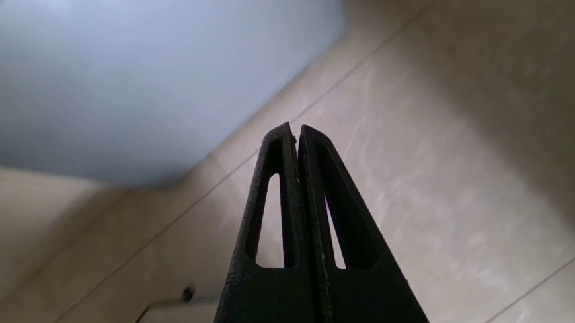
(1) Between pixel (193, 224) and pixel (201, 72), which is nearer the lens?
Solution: pixel (201, 72)
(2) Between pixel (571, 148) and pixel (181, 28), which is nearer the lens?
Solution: pixel (181, 28)
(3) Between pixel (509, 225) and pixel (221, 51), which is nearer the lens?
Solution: pixel (221, 51)
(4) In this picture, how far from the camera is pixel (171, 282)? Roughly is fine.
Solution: 108 cm
